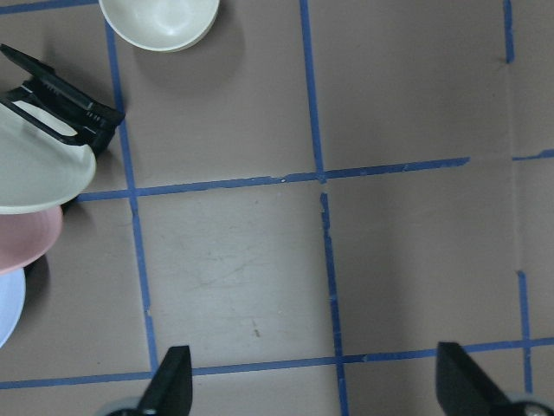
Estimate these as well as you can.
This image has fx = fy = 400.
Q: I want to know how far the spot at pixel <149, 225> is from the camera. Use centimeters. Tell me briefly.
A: Around 51.1 cm.
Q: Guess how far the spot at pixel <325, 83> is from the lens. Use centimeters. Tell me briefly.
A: That's 49.3 cm.
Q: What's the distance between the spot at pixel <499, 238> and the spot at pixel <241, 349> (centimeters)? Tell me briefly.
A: roughly 35.6 cm
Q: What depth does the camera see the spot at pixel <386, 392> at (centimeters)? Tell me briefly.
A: I'd say 52.2 cm.
